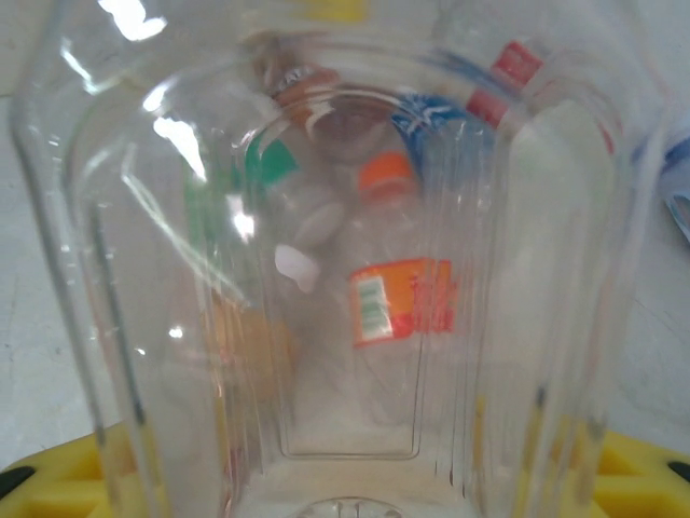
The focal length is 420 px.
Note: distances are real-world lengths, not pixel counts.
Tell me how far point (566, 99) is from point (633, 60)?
10.0 cm

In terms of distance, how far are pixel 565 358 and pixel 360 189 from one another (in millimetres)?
156

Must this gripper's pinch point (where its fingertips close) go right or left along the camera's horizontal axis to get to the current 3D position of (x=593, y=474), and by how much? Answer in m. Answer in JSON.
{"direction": "right", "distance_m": 0.035}

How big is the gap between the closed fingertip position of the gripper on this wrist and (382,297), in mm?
127

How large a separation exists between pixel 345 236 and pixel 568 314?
0.463ft

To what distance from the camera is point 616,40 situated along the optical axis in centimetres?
33.4

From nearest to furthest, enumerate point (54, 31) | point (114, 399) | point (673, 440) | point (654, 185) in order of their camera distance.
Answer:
1. point (673, 440)
2. point (114, 399)
3. point (654, 185)
4. point (54, 31)

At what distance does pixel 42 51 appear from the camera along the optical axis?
1.096 feet

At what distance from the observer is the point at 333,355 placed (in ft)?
0.780

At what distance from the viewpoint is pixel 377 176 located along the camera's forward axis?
10.35 inches

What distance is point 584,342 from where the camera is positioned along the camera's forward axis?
247 mm

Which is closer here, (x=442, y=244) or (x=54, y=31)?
(x=442, y=244)

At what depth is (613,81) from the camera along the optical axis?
12.32 inches

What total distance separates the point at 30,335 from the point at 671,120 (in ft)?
1.546

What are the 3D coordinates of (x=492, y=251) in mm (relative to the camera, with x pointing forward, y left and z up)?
(247, -89, 5)

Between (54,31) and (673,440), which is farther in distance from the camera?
(54,31)

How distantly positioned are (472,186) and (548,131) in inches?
3.04

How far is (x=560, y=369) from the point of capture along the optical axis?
0.240m

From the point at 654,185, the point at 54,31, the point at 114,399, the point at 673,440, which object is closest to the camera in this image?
the point at 673,440

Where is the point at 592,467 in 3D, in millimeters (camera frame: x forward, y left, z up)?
(62, -37, -31)

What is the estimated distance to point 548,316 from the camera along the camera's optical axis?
24.8 centimetres

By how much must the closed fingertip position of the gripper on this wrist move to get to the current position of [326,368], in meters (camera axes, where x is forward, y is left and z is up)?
(0.143, 0.009, -0.025)

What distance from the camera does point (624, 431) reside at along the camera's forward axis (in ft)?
0.754

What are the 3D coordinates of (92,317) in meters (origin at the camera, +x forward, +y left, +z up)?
(0.278, 0.164, -0.038)

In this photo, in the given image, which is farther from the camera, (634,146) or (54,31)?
(54,31)

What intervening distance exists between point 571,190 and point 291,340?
0.683ft

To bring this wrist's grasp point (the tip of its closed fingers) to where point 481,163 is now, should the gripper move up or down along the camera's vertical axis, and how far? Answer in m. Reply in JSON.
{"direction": "up", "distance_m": 0.093}
